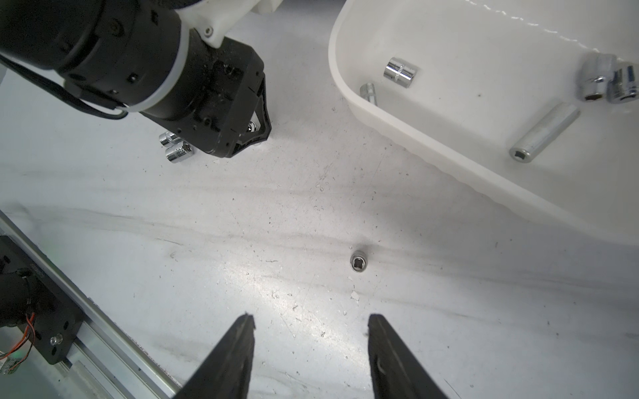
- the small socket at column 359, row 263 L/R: right
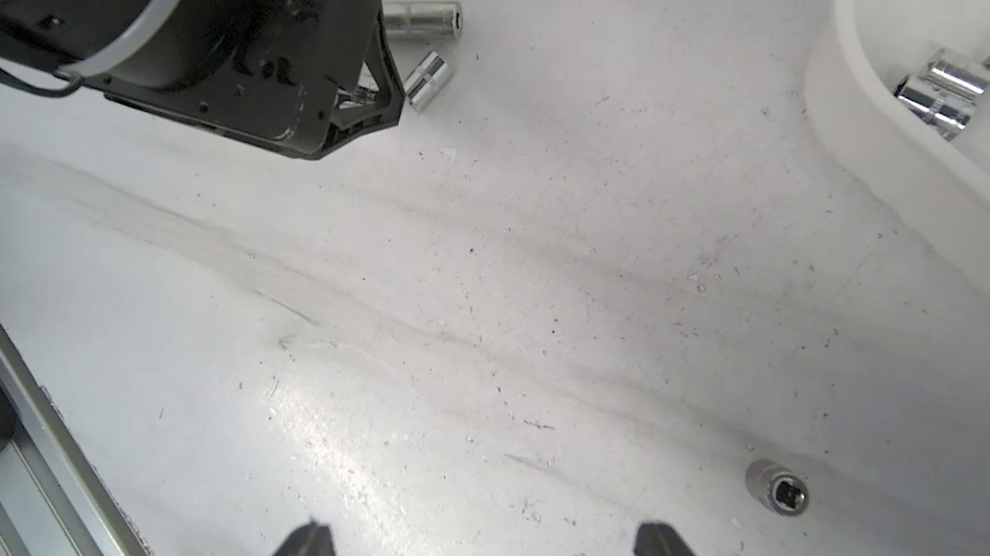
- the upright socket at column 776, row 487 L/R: right
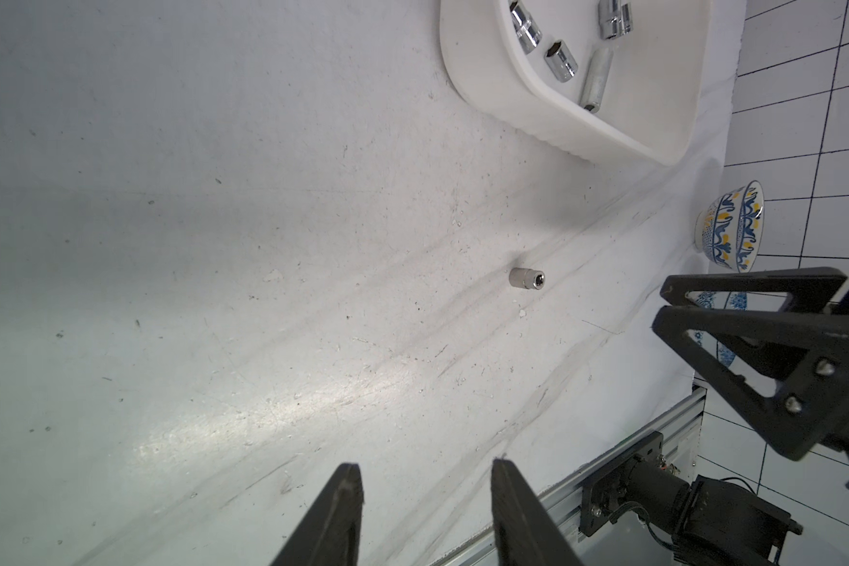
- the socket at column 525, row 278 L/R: right
